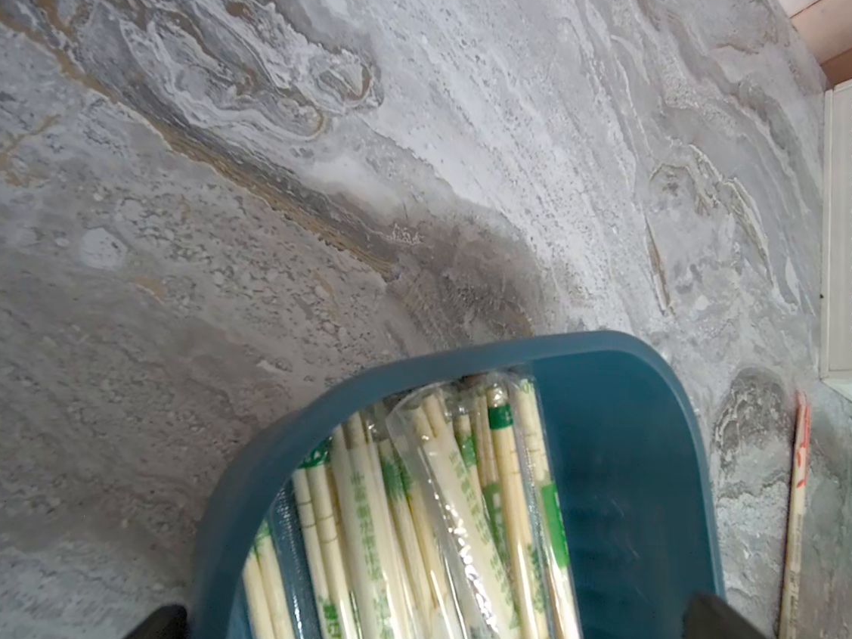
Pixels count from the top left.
Does the direction the gripper faces take it within 0.02m of the paired disposable chopsticks at (x=413, y=576)? Yes or no? Answer: no
Is the storage box at (x=629, y=466) left or right of the robot hand? Answer: right
How far back from the lens is the paired disposable chopsticks at (x=413, y=576)? Answer: 0.147m
How much more forward travel do the fingers need to be level with the storage box at (x=629, y=466)? Answer: 0.086m
